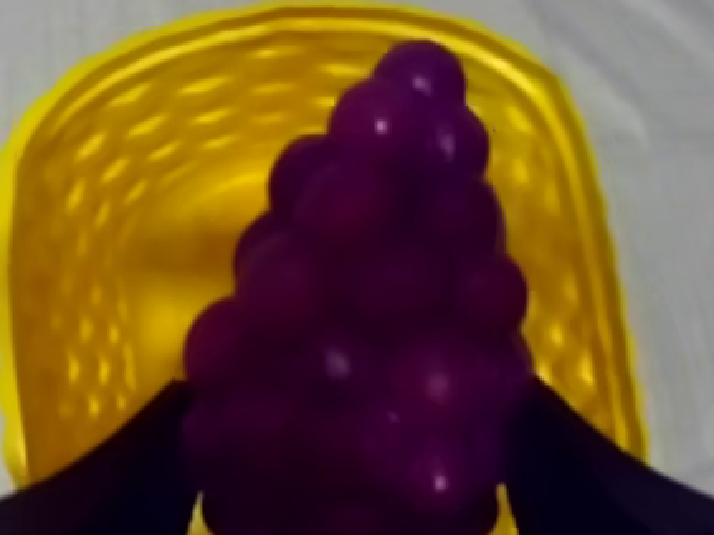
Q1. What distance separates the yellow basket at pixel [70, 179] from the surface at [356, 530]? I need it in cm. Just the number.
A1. 13.8

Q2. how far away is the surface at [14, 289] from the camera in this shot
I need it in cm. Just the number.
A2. 15.1

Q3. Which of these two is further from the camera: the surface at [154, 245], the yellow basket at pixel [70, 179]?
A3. surface at [154, 245]

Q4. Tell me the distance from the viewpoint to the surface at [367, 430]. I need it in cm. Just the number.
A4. 9.9

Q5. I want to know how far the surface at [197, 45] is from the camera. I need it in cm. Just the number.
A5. 17.8

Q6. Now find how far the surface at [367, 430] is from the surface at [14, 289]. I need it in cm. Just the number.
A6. 10.7

